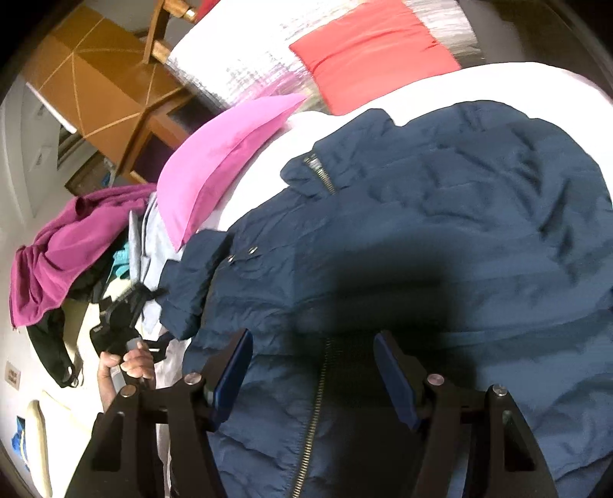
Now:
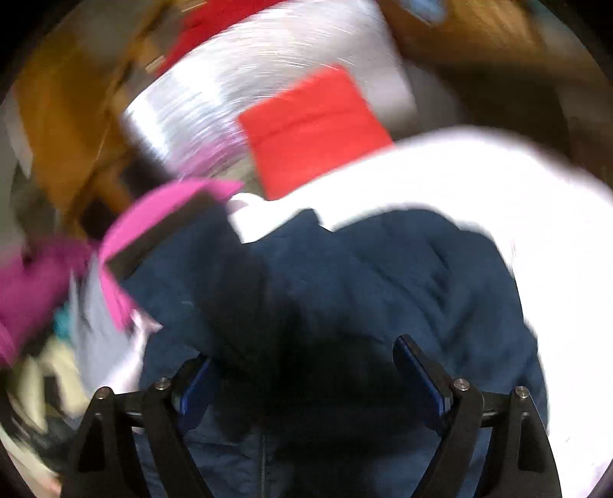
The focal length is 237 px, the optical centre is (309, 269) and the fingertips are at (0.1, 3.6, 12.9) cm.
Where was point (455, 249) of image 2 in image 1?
[540, 134]
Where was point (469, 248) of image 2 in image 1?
[553, 132]
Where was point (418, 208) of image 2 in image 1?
[491, 100]
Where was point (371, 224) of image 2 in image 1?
[447, 112]
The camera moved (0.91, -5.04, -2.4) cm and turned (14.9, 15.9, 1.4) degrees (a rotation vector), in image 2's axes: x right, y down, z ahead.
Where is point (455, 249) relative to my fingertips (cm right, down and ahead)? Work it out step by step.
In image 1: (540, 134)
Lens distortion: too large to triangulate
Estimated depth ~ 16.6 cm
Right of the camera ~ 11.9 cm
Down from the camera ~ -1.6 cm
Offset = (right, down, depth) - fingertips = (11.9, -1.6, 16.6) - (0.1, 3.6, 12.9) = (11.8, -5.2, 3.7) cm
Between the fingers? no
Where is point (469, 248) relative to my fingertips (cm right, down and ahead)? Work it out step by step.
In image 1: (553, 132)
Lens distortion: too large to triangulate
Estimated depth ~ 16.0 cm
Right of the camera ~ 13.1 cm
Down from the camera ~ -1.7 cm
Offset = (right, down, depth) - fingertips = (13.1, -1.7, 16.0) - (0.1, 3.6, 12.9) = (13.0, -5.3, 3.1) cm
Between the fingers? no
